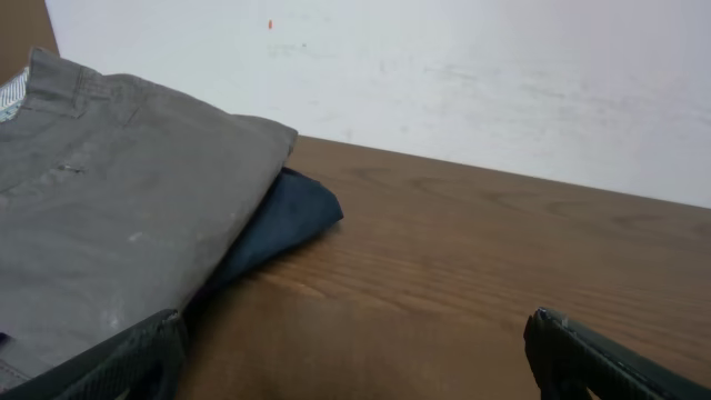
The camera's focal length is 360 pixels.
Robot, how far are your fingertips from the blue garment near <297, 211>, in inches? 9.8
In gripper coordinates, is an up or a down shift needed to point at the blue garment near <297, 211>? down
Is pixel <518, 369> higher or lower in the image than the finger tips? lower
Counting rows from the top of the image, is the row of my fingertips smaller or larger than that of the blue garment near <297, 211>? larger
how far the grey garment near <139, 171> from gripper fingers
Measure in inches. 8.7
